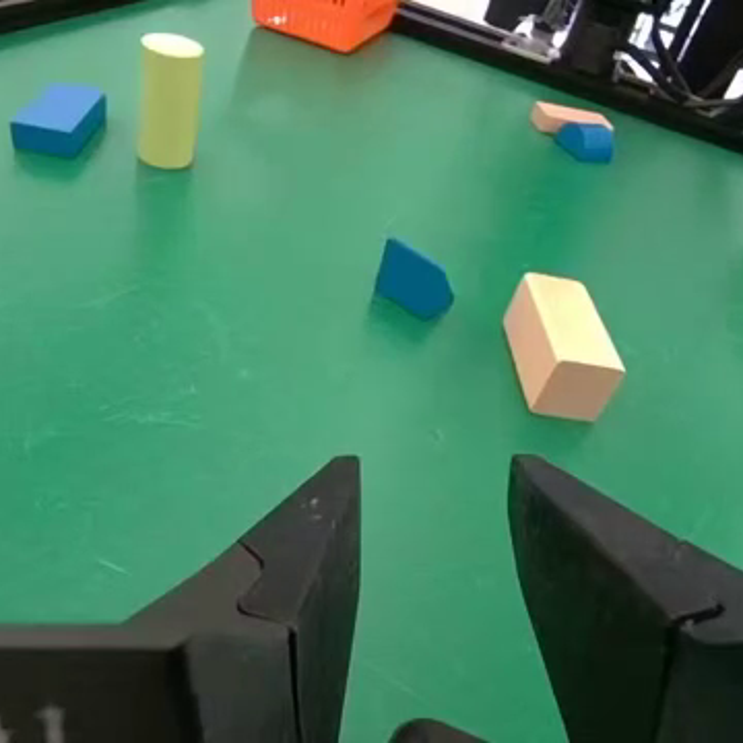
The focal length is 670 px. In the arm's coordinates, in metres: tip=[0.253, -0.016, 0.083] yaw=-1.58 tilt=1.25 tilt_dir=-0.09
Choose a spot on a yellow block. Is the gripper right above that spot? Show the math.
Yellow block: pixel (172, 52)
Where the gripper would land: (316, 728)
Offset right in the image ≈ -0.105 m
Offset up in the image ≈ 0.277 m
Image right, in the arm's axes = (cos(yaw), sin(yaw)) = (cos(-1.58), sin(-1.58)) = (-0.009, -1.000)
Image up, in the arm's axes = (-sin(yaw), cos(yaw)) = (1.000, -0.009)
Move = offset right * image right + offset up * image up = -0.105 * (-0.009, -1.000) + 0.277 * (1.000, -0.009) = (0.278, 0.103) m
Goal = tip + move = (0.253, -0.016) + (0.278, 0.103) = (0.531, 0.087) m
Distance to move = sqrt(0.278^2 + 0.103^2) = 0.296 m
Lined up (within 0.02 m)? 0.296 >= 0.02, so no
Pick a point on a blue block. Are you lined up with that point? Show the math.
Blue block: pixel (58, 122)
Where the gripper would land: (316, 728)
Offset right in the image ≈ -0.158 m
Offset up in the image ≈ 0.273 m
Image right, in the arm's axes = (cos(yaw), sin(yaw)) = (cos(-1.58), sin(-1.58)) = (-0.009, -1.000)
Image up, in the arm's axes = (-sin(yaw), cos(yaw)) = (1.000, -0.009)
Move = offset right * image right + offset up * image up = -0.158 * (-0.009, -1.000) + 0.273 * (1.000, -0.009) = (0.274, 0.156) m
Goal = tip + move = (0.253, -0.016) + (0.274, 0.156) = (0.527, 0.140) m
Distance to move = sqrt(0.274^2 + 0.156^2) = 0.315 m
Lined up (within 0.02 m)? 0.315 >= 0.02, so no
